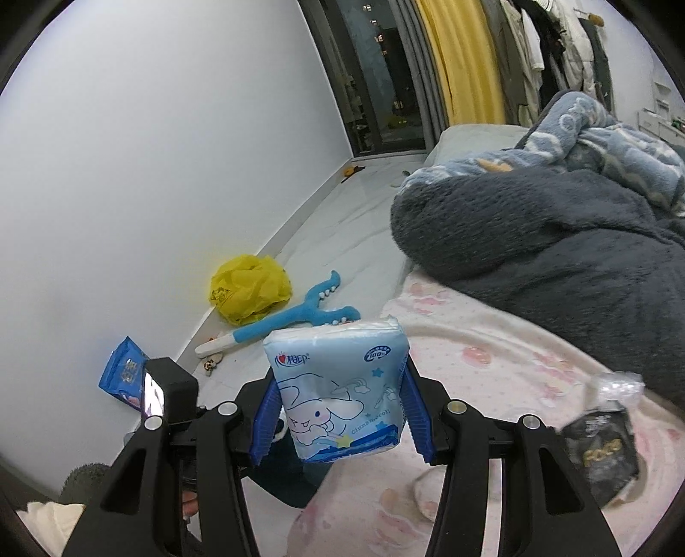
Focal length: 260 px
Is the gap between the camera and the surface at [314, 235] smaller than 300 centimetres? Yes
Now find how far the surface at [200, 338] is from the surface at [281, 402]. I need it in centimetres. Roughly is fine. Roughly 104 centimetres in a straight line.
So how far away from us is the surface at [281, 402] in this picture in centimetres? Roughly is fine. It's 10 centimetres away.
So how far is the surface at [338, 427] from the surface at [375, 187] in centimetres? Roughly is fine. Looks like 176 centimetres.
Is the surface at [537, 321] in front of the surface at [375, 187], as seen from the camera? Yes
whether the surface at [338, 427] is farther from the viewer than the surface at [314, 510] No
